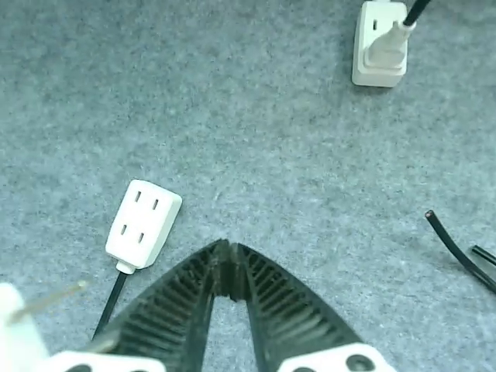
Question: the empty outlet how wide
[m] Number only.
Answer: 0.033

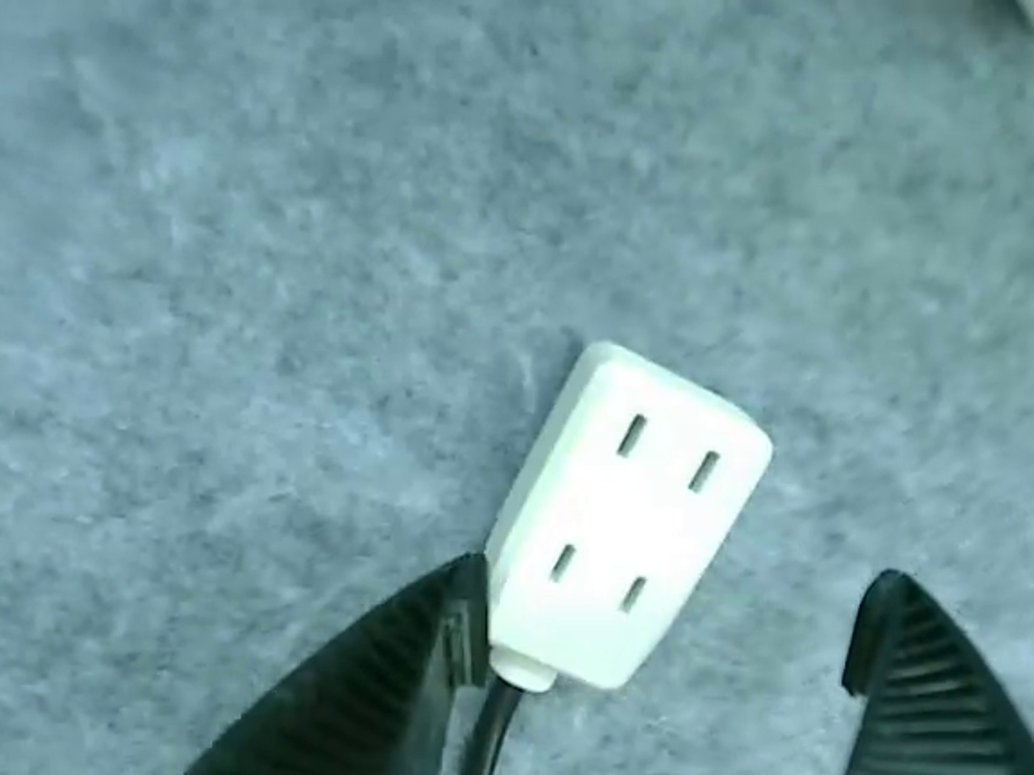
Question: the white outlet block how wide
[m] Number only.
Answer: 0.033

